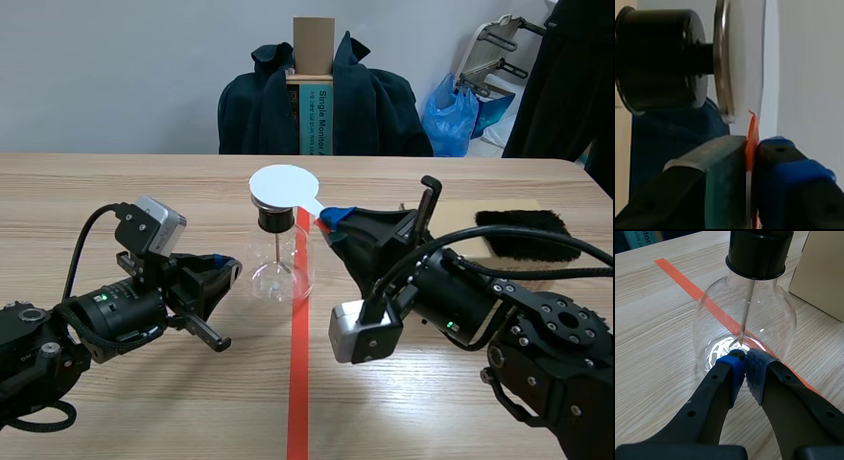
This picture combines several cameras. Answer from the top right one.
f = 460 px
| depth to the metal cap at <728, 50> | 0.152 metres |
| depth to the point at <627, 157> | 0.488 metres |
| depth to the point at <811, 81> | 0.860 metres |
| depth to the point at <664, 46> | 0.160 metres |
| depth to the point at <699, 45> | 0.163 metres |
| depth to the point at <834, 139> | 0.917 metres |
